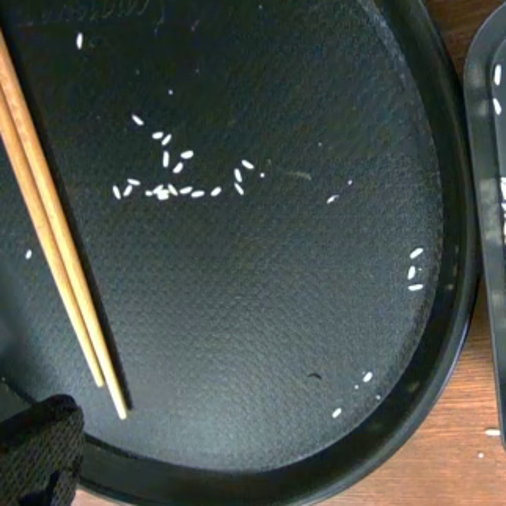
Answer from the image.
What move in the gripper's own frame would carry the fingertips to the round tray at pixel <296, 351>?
14 millimetres left, 91 millimetres down, 143 millimetres forward
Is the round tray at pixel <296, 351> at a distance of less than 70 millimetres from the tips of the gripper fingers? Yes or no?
no
